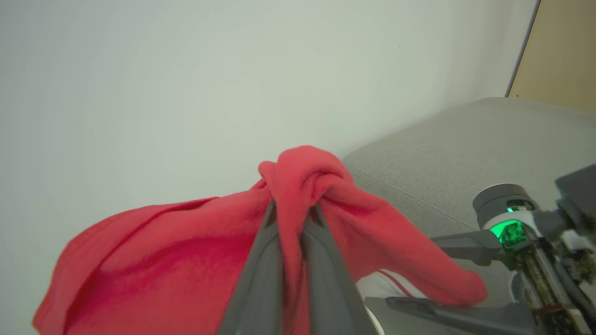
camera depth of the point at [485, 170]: 481 mm.
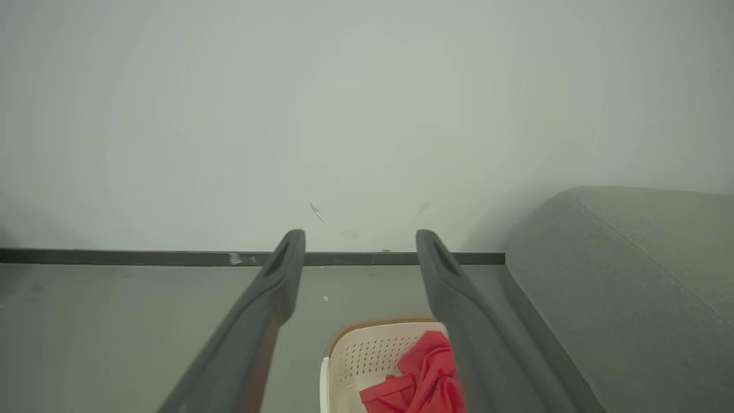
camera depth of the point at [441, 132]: 567 mm.
